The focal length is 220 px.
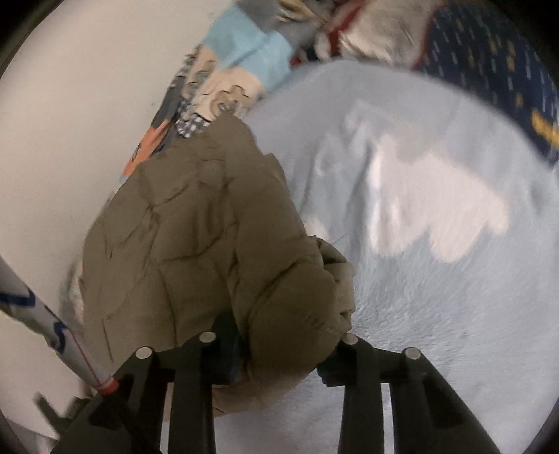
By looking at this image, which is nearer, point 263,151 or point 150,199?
point 150,199

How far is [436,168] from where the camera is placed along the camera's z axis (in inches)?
5.50

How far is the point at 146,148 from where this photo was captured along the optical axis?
468mm

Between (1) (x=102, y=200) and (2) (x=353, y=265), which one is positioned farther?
(1) (x=102, y=200)

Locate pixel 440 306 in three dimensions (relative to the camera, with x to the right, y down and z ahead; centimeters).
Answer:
(10.4, 4.2, 10.2)

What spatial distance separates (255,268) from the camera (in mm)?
100

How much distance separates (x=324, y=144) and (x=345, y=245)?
13.4cm

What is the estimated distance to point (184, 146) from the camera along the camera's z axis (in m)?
0.225

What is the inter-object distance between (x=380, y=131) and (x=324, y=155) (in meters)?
0.071

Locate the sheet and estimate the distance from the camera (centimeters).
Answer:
(437, 279), 11.1 centimeters

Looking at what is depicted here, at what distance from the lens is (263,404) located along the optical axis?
0.289ft

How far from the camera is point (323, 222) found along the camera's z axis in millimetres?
185

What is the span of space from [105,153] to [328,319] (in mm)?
1068

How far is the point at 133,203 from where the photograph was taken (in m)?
0.198

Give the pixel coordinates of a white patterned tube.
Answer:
(45, 321)

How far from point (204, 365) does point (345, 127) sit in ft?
0.869

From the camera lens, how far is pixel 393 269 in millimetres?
133

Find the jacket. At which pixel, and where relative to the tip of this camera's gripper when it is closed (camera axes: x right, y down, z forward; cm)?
(192, 227), offset (-6.4, -4.6, 2.5)

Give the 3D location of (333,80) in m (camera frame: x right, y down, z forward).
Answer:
(0.105, -0.288, 0.298)
